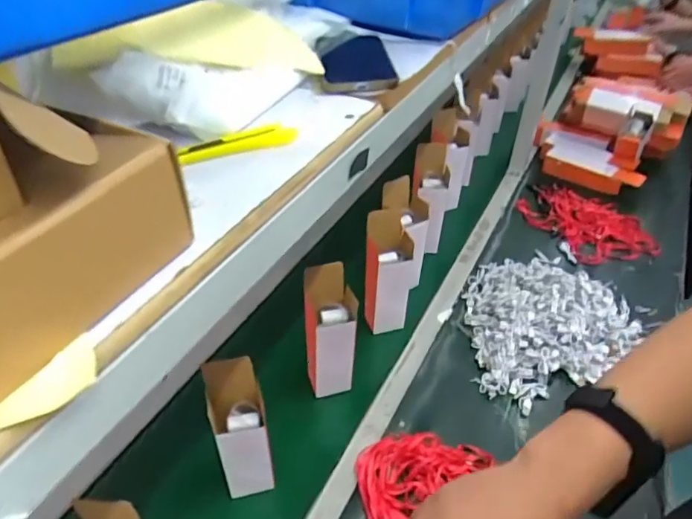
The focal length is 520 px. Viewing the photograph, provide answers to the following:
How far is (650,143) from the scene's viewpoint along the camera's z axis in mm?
1212

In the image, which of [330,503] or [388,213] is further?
[388,213]

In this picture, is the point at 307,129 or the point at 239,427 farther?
the point at 239,427

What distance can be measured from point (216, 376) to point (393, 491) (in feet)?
1.030

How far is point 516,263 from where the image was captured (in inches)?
41.74

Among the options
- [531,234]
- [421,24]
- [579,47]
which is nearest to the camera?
[421,24]

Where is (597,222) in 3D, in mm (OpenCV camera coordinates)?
(548, -80, 1128)

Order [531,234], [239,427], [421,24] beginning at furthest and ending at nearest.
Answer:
[531,234]
[239,427]
[421,24]

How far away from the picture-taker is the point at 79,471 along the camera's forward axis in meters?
0.926

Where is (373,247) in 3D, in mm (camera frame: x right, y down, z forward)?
(47, -21, 874)

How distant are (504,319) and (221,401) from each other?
0.537 meters

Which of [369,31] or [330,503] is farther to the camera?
[330,503]

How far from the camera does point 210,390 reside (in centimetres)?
64.1

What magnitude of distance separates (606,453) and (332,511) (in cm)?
44.4

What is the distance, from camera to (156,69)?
1.437 feet

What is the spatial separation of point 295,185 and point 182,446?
0.682 m

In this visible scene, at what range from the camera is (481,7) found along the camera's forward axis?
59.2 centimetres

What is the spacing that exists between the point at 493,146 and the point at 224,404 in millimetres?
1098

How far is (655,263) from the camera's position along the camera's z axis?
1.060m

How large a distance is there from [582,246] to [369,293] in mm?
498

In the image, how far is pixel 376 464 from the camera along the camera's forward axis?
0.770m

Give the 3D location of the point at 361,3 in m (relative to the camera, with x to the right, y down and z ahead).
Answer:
(0.018, -0.297, 0.599)

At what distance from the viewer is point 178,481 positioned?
2.982ft
